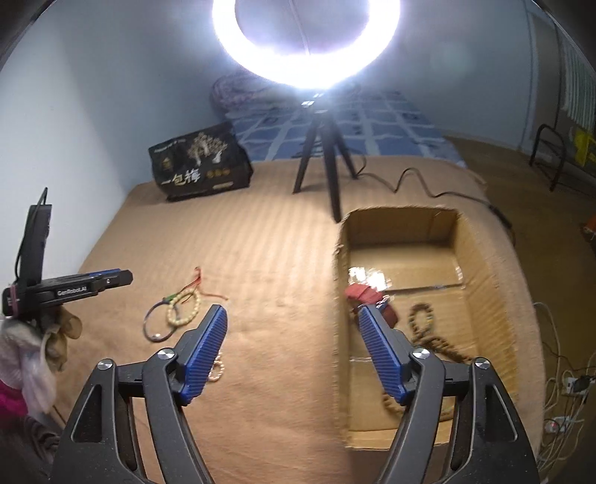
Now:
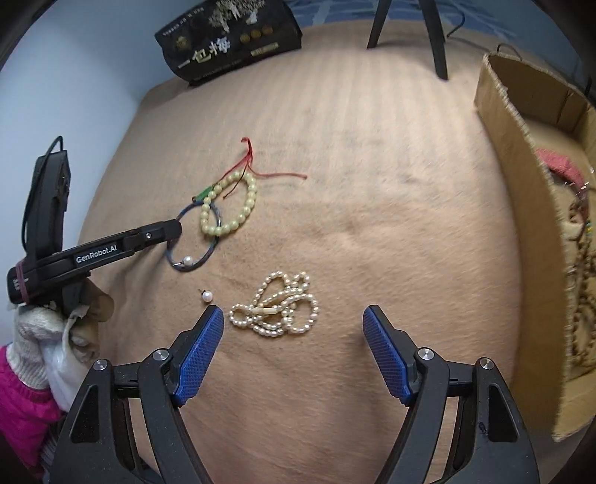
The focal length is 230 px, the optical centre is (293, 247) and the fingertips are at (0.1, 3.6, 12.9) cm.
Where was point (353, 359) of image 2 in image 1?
[240, 396]
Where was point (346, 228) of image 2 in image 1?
[242, 330]
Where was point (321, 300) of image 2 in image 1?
[225, 364]
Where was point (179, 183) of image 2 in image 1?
[154, 284]
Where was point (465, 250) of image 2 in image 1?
[305, 344]
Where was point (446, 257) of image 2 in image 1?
[293, 347]
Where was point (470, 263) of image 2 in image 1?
[308, 351]
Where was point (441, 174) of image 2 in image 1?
[301, 300]
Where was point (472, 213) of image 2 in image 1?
[316, 323]
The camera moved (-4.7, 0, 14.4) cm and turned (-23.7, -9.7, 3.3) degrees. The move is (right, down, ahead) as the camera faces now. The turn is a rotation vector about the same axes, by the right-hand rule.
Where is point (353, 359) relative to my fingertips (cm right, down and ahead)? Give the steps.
Match in image 1: (240, 396)
Lens distortion: too large to triangulate
Depth: about 12.2 cm
Right of the camera: about 3.6 cm
Down from the camera: about 6.7 cm
Offset = (right, down, depth) - fingertips = (3.6, 6.7, 12.2) - (0.1, 3.6, 12.9) = (3.5, 3.1, -0.7) cm
Between the fingers? no
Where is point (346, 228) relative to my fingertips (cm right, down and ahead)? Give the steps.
Match in image 1: (242, 330)
Lens distortion: too large to triangulate
Depth: about 14.9 cm
Right of the camera: about 3.6 cm
Down from the camera: about -1.3 cm
Offset = (right, down, depth) - fingertips = (3.6, -1.3, 14.9) - (0.1, 3.6, 12.9) = (3.5, -4.9, 2.0) cm
Between the fingers? no
